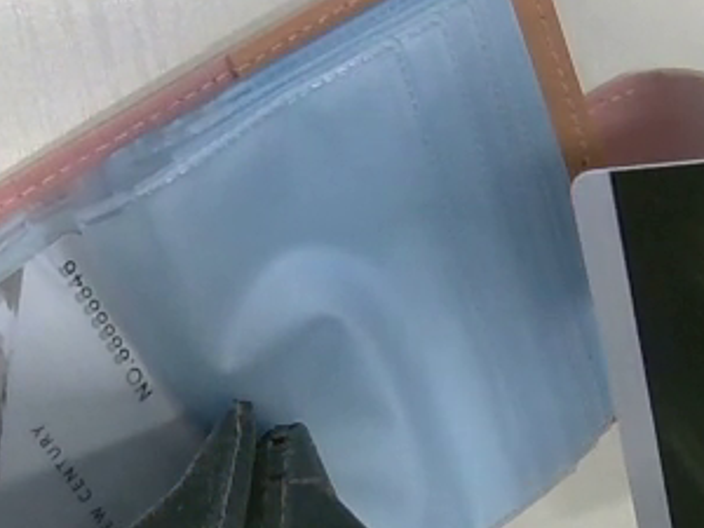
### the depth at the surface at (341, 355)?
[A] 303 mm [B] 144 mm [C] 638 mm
[B]

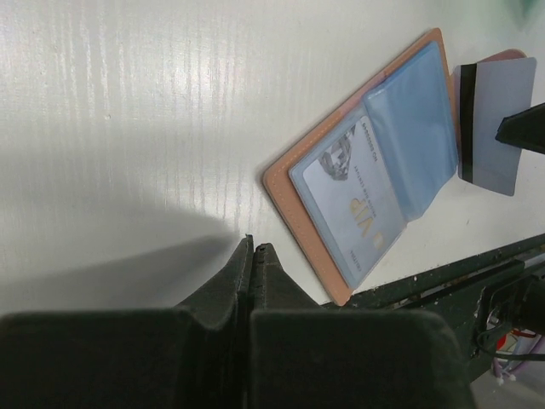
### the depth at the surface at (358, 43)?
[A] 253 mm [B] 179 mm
[B]

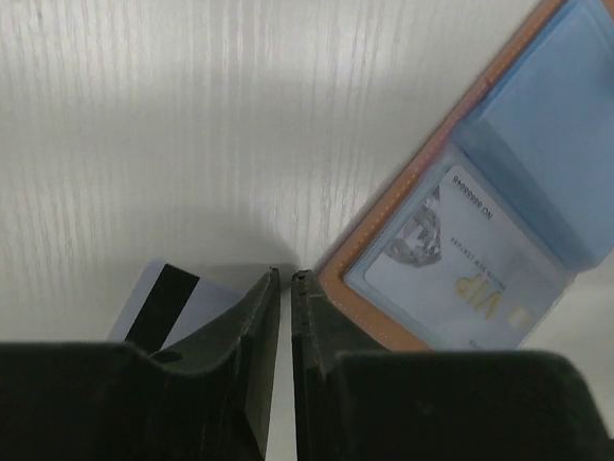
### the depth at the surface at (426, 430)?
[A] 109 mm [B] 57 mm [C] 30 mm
[C]

